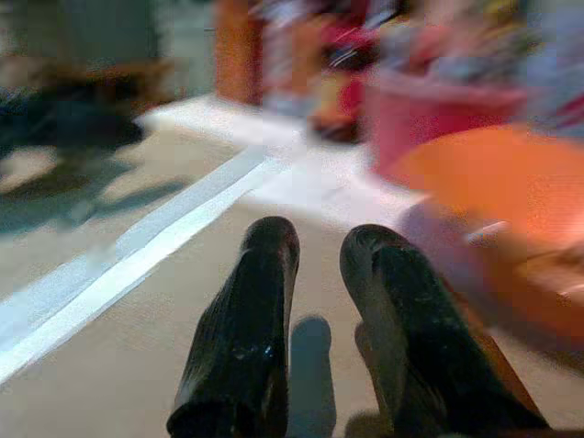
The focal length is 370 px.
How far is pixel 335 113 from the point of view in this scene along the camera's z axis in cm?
36.6

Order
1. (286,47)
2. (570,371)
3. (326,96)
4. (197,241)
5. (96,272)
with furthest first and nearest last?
(286,47)
(326,96)
(197,241)
(96,272)
(570,371)

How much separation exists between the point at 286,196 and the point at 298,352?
0.489 feet

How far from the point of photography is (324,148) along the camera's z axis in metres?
0.390

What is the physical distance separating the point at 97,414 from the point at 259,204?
16.6cm

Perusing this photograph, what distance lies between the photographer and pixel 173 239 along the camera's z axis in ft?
0.705

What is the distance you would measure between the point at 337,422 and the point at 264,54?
0.401m

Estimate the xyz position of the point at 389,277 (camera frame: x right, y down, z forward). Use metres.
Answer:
(0.018, 0.011, 0.070)

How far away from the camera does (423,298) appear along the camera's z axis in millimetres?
64

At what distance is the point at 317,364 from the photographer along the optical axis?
14.5cm

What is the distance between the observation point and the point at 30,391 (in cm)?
12.7

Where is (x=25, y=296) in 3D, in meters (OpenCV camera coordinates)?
(-0.119, 0.034, 0.165)

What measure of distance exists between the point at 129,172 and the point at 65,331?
0.159 metres

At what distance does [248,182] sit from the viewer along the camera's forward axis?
0.296 metres

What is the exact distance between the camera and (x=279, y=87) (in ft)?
1.434

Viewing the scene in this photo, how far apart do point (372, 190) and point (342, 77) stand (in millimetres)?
118

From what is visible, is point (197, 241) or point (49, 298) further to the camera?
point (197, 241)

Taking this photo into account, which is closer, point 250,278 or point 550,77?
point 250,278

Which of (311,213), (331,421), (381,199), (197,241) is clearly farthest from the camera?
(381,199)

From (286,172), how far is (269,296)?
0.864 feet

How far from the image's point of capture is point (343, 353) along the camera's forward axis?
0.151m

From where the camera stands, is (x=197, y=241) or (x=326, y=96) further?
(x=326, y=96)

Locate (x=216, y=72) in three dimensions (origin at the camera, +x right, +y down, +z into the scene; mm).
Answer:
(-99, -192, 484)
